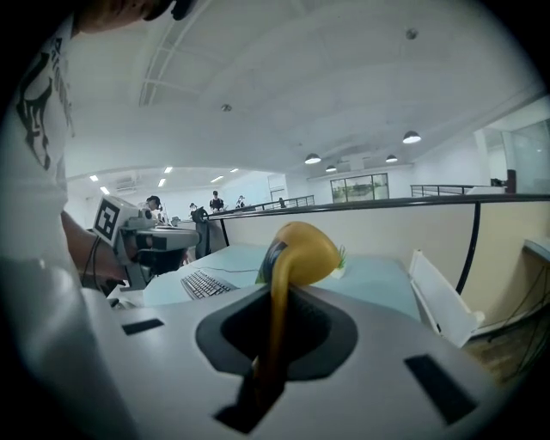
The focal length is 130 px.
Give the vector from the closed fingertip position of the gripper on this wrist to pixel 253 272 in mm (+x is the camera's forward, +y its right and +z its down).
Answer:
(519, -131, 231)

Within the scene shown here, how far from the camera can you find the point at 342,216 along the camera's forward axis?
2.118 feet

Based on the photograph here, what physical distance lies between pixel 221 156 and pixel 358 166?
5852mm

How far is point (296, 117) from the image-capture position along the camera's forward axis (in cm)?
331.1

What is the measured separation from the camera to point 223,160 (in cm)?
296.2

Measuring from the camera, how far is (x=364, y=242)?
601 millimetres

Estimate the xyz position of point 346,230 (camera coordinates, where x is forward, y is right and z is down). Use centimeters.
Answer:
(64.5, 35.1, 7.1)

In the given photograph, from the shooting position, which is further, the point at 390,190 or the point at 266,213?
the point at 390,190

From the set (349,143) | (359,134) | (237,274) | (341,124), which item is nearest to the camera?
(237,274)

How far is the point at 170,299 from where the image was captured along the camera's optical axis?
0.416 m

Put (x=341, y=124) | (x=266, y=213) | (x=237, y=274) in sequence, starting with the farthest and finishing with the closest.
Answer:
(x=341, y=124) → (x=266, y=213) → (x=237, y=274)

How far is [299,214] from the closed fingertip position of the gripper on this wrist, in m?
0.684

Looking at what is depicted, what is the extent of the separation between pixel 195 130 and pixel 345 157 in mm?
6128

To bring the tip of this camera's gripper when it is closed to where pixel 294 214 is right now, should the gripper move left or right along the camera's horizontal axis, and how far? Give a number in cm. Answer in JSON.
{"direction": "right", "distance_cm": 9.0}

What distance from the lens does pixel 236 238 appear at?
1163 millimetres

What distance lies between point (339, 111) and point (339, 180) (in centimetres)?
359.6

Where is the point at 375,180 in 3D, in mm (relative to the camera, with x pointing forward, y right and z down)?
(5386, 4599, -1790)

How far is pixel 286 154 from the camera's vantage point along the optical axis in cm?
498.2

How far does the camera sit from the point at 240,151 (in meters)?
3.328

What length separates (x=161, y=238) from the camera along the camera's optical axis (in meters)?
0.157

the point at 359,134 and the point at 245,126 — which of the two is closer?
the point at 245,126

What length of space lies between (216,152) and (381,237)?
11.447 feet

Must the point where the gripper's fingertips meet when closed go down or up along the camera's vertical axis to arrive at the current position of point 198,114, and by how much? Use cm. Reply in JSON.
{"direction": "up", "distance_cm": 239.5}

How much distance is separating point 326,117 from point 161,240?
4.819 metres

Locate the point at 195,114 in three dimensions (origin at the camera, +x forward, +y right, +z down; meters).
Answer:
(2.126, -1.913, -2.305)

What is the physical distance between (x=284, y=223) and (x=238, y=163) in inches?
125.57

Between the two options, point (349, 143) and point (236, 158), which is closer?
point (236, 158)
